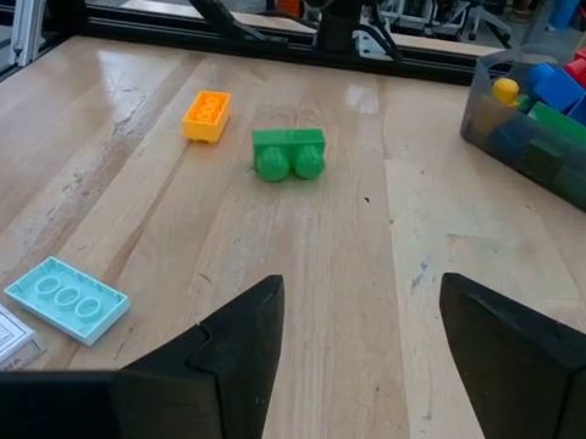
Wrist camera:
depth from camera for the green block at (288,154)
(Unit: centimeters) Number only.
34.4
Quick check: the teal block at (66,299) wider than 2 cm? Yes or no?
Yes.
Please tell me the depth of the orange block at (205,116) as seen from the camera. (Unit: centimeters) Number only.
37.9
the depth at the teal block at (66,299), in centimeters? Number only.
23.4
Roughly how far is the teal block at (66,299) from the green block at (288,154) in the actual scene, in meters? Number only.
0.196
